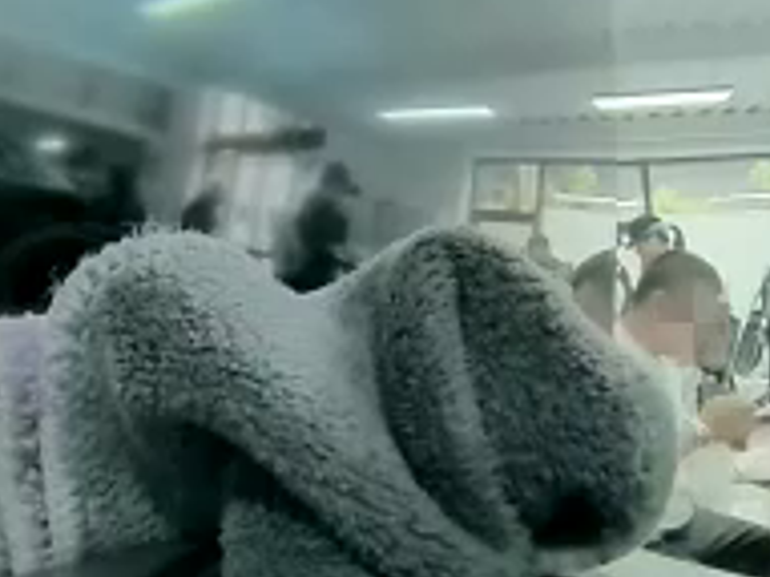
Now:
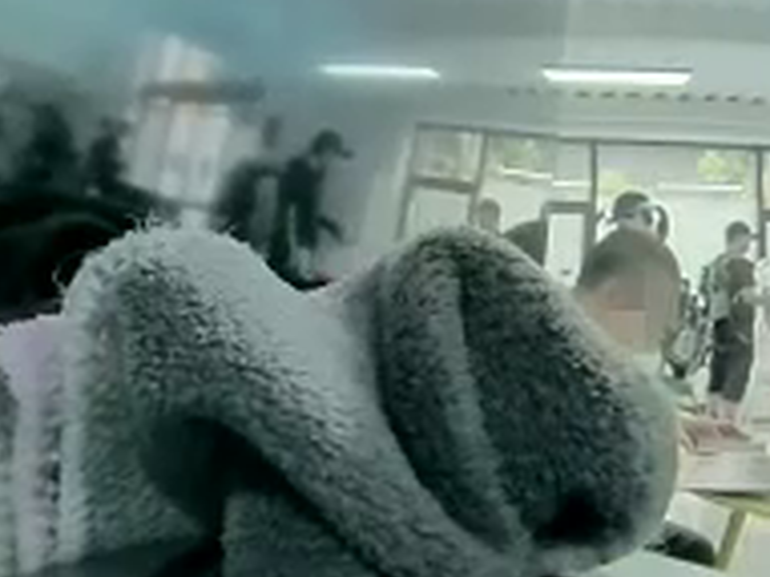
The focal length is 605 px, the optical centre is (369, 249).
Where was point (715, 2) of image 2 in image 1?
[748, 18]
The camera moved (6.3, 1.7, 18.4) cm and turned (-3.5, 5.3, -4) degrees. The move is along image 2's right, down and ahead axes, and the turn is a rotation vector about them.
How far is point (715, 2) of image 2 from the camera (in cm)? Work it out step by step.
In image 1: (748, 18)
Lens distortion: too large to triangulate
Estimated depth ≈ 352.5 cm
